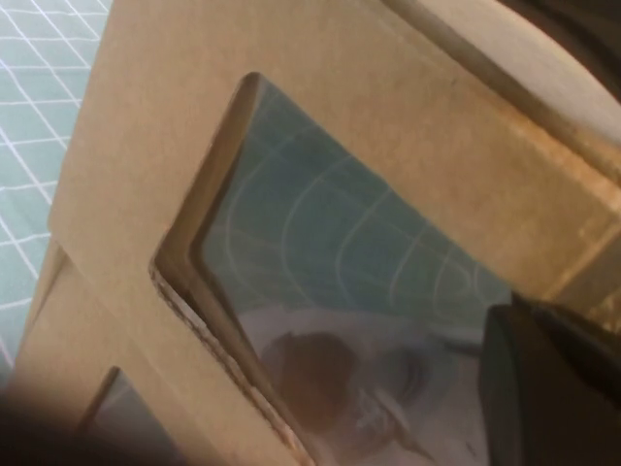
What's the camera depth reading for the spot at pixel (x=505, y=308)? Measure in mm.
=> 112 millimeters
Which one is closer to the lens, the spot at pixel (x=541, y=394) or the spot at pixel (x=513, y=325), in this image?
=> the spot at pixel (x=541, y=394)
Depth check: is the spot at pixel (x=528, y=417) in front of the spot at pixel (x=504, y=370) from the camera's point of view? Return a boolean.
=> true
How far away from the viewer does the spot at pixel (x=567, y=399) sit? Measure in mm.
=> 72 millimeters
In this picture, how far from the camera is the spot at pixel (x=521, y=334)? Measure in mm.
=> 97 millimeters
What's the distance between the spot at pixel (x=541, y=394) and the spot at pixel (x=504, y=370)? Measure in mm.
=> 26 millimeters
